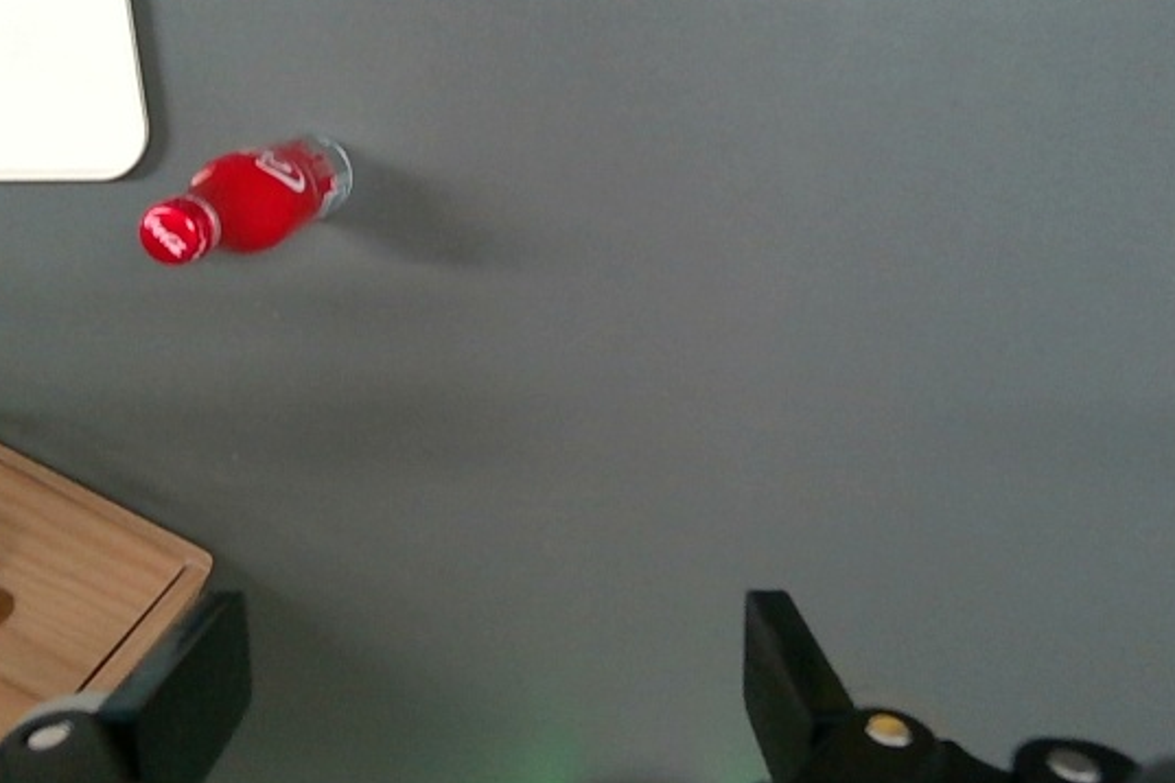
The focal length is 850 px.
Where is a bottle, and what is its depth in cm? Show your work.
Position in the image: (250, 197)
Endpoints: (233, 154), (256, 250)
Size in pixels = sqrt((256 - 233)**2 + (250 - 154)**2) = 99 px
Physical size ~ 4.9 cm
Distance from the camera = focal length * physical size / size in pixels = 850 * 4.9 / 99 = 42.1 cm
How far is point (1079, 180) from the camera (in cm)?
50.1
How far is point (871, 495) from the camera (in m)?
0.570
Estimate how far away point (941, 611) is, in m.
0.595
